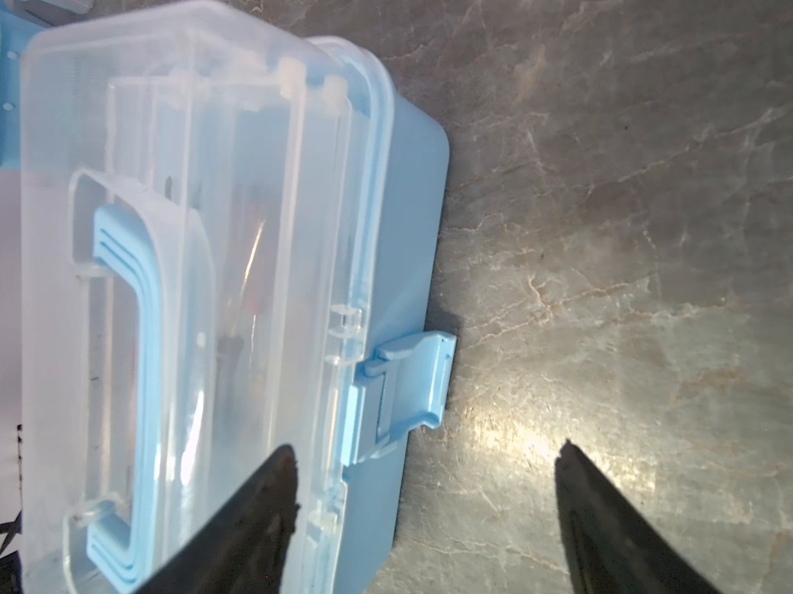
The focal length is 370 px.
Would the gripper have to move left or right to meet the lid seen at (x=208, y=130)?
Left, no doubt.
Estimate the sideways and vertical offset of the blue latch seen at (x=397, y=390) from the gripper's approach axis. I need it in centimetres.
Shift 1.3 centimetres to the left and 4.0 centimetres down.
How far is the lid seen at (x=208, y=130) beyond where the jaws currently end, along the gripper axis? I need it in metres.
0.040 metres forward.
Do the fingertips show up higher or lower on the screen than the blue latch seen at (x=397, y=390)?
The fingertips are lower in the picture.
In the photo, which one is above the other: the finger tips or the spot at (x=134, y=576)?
The finger tips appear above the spot at (x=134, y=576) in the photo.
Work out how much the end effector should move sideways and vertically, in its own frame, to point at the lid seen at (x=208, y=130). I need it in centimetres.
The sideways and vertical offset from the gripper's axis to the lid seen at (x=208, y=130) is 5.9 centimetres to the left and 7.4 centimetres up.
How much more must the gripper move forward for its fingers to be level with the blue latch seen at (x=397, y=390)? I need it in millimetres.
Estimated 67 millimetres.
